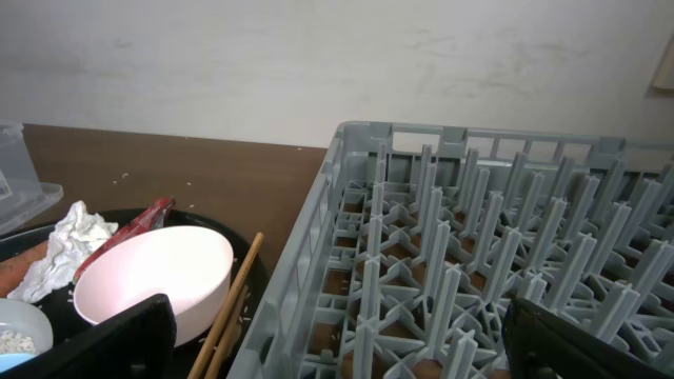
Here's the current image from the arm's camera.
Can you tell if point (99, 162) is closer to the camera than point (640, 178)? Reply YES or NO. Answer: NO
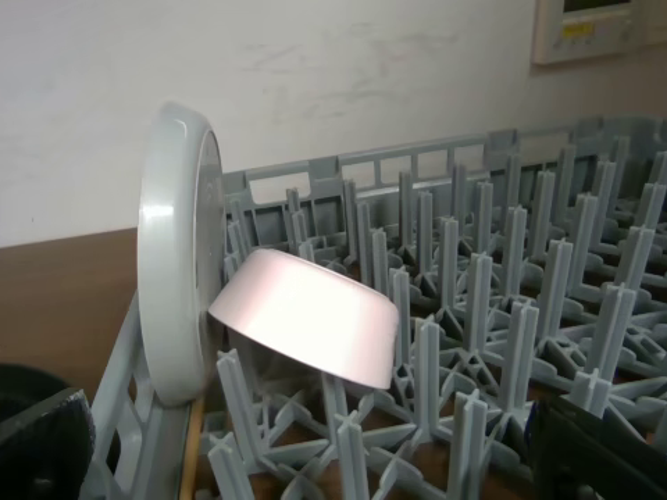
Can you tell if the rack at (620, 334) is closer to the camera than point (552, 415)? Reply YES or NO. Answer: NO
